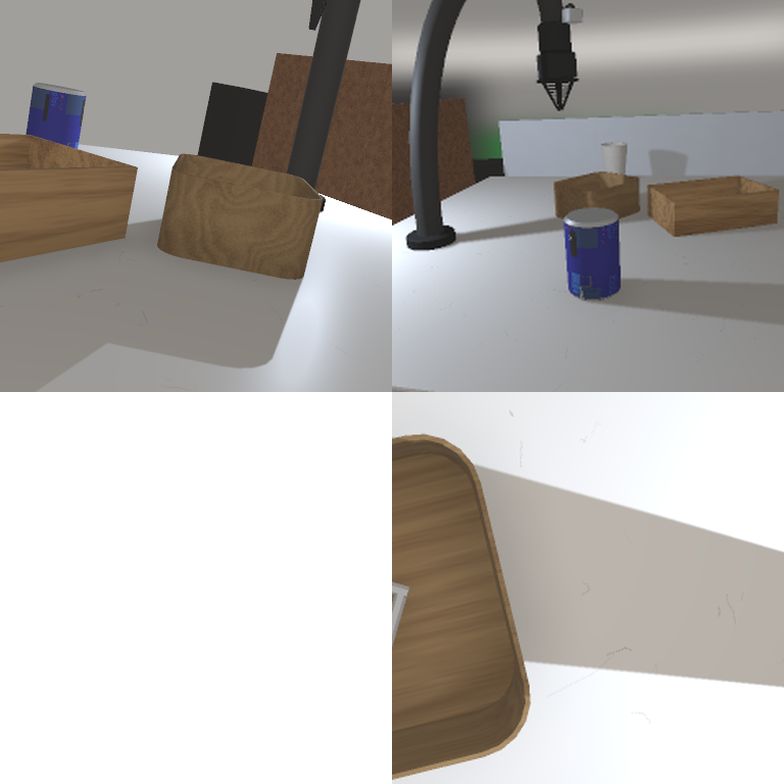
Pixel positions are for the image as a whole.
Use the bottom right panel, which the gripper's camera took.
The range from the camera to the hex key @ 392,619 is 0.372 m.
The distance from the camera to the spot at pixel 550,570 is 0.391 m.
Taking depth into account, the spot at pixel 773,527 and the hex key @ 392,619 are 0.203 m apart.
The camera sees the spot at pixel 755,779 at a depth of 0.419 m.
